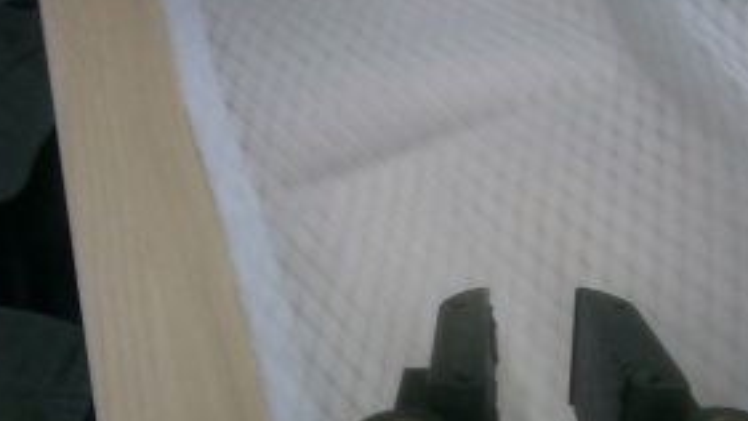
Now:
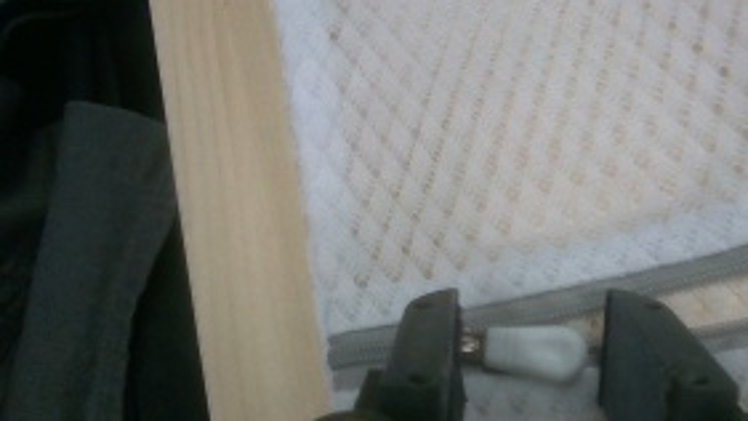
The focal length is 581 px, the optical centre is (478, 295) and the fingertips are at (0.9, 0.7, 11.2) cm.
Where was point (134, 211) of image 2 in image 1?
[42, 416]
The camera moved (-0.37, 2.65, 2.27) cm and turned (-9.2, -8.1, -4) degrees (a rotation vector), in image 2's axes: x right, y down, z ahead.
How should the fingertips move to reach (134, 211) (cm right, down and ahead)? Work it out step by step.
Match in image 1: (42, 416)
Lens distortion: small
With the camera's turn undone = (42, 416) rotated by (9.2, 8.1, 4) degrees = (161, 290)
Disparity in y = 290 - 211 = 79 px
Pixels from centre = 290 - 295 = -5 px
Depth = (focal length * move down - pixels from centre * move ahead) / disparity = (581 * 2.65 - (-5) * 2.27) / 79 = (1539.65 - (-11.35)) / 79 = 1551 / 79 = 19.6 cm
Right of the camera = (x - centre x) * depth / focal length = (134 - 478) * 19.6 / 581 = -11.6 cm
Down from the camera = (y - centre y) * depth / focal length = (211 - 295) * 19.6 / 581 = -2.8 cm
From the fingertips = (right, down, depth) - fingertips = (-11.6, -2.8, 19.6) - (0.9, 0.7, 11.2) = (-12.5, -3.5, 8.4) cm
Between the fingers? no
